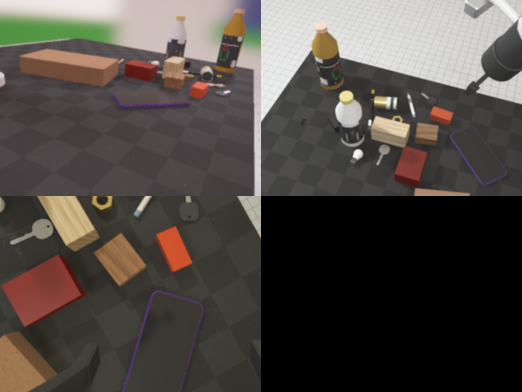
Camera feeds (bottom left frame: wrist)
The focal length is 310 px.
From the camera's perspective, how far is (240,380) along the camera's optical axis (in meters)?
0.425

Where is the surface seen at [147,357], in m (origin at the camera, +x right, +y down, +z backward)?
(0.024, 0.085, -0.421)

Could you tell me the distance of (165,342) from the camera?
1.380 feet

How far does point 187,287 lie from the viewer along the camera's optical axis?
0.429m

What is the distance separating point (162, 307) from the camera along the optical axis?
0.422 meters

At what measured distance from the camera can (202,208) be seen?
1.410 ft

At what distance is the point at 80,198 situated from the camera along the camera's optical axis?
436mm

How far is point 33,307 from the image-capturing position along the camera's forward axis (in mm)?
398

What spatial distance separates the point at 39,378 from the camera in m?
0.389

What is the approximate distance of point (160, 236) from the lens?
0.408 metres
